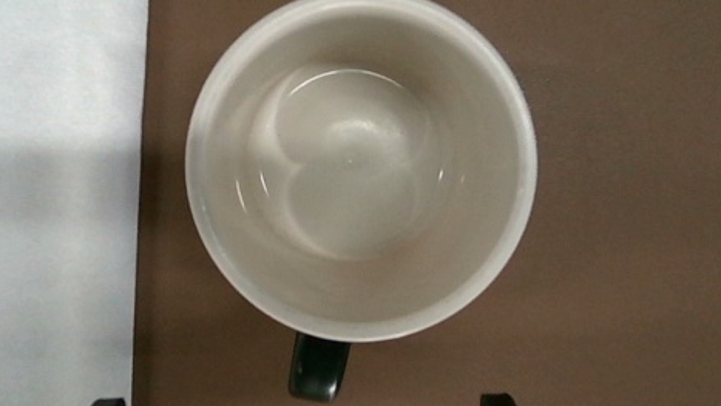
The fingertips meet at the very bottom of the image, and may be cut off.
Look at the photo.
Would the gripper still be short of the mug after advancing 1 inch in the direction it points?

Yes

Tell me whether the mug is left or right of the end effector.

Right

